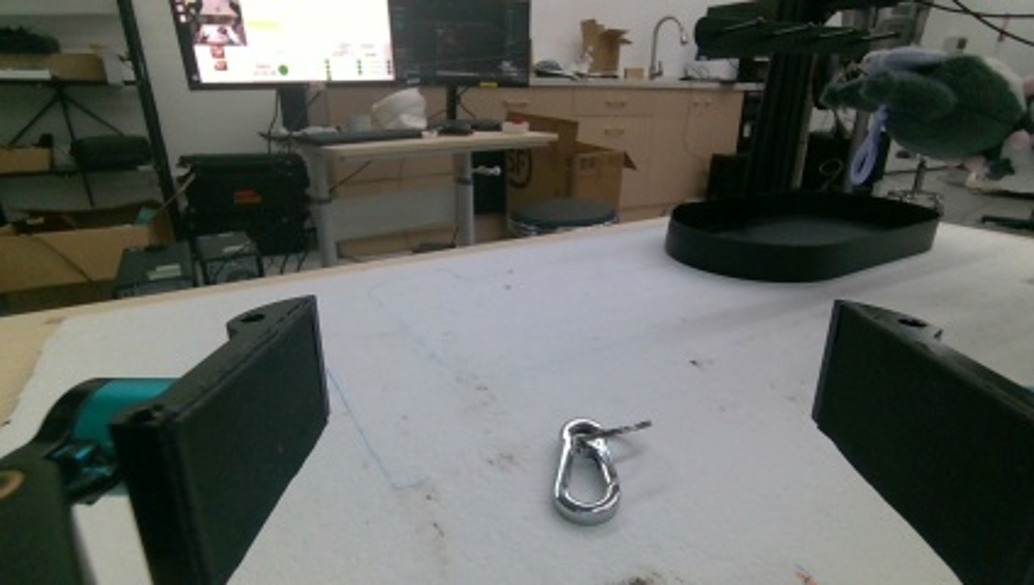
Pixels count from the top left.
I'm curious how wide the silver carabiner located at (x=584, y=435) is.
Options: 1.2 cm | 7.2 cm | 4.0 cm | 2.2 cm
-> 2.2 cm
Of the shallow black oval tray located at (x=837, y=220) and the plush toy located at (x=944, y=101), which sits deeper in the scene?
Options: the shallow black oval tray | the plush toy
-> the shallow black oval tray
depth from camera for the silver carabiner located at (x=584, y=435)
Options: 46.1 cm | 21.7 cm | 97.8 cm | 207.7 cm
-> 21.7 cm
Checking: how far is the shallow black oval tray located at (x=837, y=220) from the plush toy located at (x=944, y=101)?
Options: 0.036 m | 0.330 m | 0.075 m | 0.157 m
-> 0.330 m
